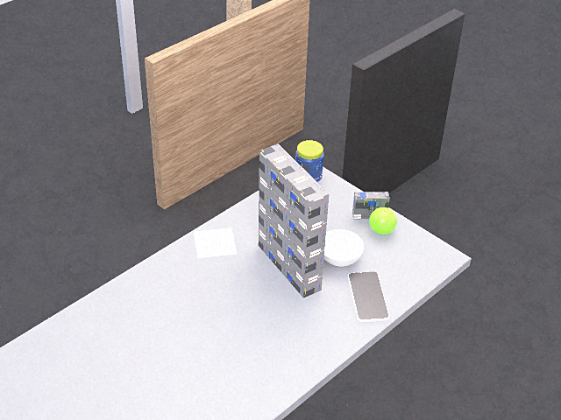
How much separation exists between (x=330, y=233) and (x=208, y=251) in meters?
0.314

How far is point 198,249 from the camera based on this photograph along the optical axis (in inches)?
88.56

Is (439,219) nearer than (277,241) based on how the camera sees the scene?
No

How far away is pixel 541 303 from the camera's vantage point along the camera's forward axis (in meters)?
3.334

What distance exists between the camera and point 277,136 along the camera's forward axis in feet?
13.144

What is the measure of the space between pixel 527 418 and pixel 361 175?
113.6 centimetres

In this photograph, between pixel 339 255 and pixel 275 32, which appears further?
pixel 275 32

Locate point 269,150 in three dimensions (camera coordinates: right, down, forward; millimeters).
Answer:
(-25, -137, 2067)

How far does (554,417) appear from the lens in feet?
9.655

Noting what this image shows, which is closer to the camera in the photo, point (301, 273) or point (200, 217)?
point (301, 273)

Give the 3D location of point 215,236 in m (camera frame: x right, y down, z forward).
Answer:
(-0.168, 0.069, 2.288)

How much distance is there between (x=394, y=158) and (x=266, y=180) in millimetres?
1660

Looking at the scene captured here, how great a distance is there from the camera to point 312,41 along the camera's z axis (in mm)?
4732

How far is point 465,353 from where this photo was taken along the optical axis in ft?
10.310

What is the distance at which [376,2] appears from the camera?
200.02 inches

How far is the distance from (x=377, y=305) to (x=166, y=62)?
1.530 metres

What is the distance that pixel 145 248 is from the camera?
11.487 ft
